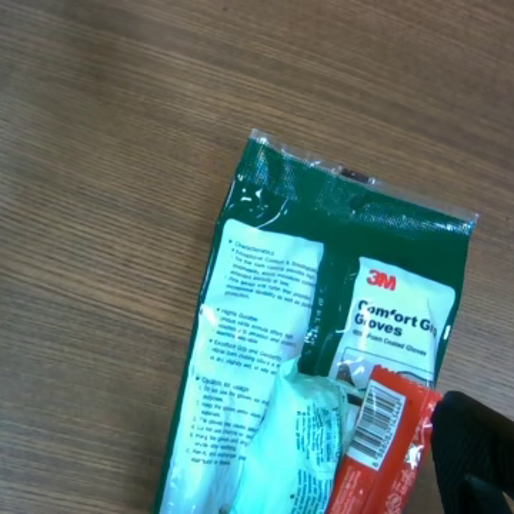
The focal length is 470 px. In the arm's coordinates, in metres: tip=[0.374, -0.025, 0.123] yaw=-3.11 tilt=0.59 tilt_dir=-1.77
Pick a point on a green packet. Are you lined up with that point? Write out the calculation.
Green packet: at (330, 291)
Spot straight below the gripper: (147, 358)
Gap right in the image ~ 0.088 m
Gap up in the image ~ 0.032 m
Image right, in the arm's axes = (cos(yaw), sin(yaw)) = (cos(-3.11), sin(-3.11)) = (-1.000, -0.032)
Image up, in the arm's axes = (-sin(yaw), cos(yaw)) = (0.032, -1.000)
Move = gap right * image right + gap up * image up = 0.088 * (-1.000, -0.032) + 0.032 * (0.032, -1.000) = (-0.087, -0.035) m
Goal = tip + move = (0.374, -0.025) + (-0.087, -0.035) = (0.287, -0.060) m
Length of the move = sqrt((-0.087)**2 + (-0.035)**2) = 0.094 m
Lined up (within 0.02 m)? 0.094 >= 0.02, so no
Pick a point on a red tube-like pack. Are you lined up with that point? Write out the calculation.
Red tube-like pack: at (391, 443)
Spot straight below the gripper: (147, 358)
Gap right in the image ~ 0.096 m
Gap up in the image ~ -0.030 m
Image right, in the arm's axes = (cos(yaw), sin(yaw)) = (cos(-3.11), sin(-3.11)) = (-1.000, -0.032)
Image up, in the arm's axes = (-sin(yaw), cos(yaw)) = (0.032, -1.000)
Move = gap right * image right + gap up * image up = 0.096 * (-1.000, -0.032) + (-0.030) * (0.032, -1.000) = (-0.097, 0.027) m
Goal = tip + move = (0.374, -0.025) + (-0.097, 0.027) = (0.277, 0.002) m
Length of the move = sqrt((-0.097)**2 + 0.027**2) = 0.101 m
Lined up (within 0.02 m)? 0.101 >= 0.02, so no
